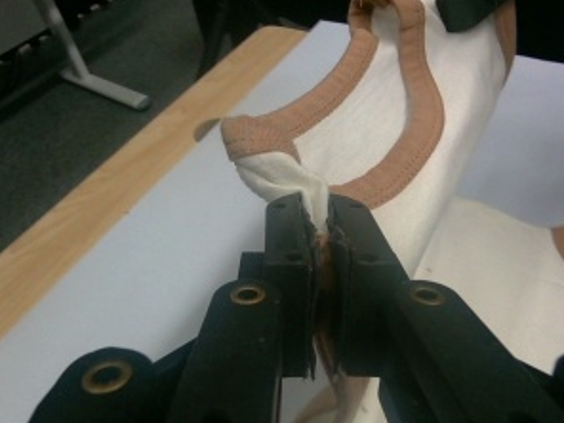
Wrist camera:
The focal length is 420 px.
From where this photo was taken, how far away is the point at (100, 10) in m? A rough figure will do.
2.21 m
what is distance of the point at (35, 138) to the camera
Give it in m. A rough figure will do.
1.57 m
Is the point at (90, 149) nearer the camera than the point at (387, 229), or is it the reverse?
the point at (387, 229)
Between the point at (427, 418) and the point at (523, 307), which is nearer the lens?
the point at (427, 418)
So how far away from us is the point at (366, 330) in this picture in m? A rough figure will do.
0.08 m
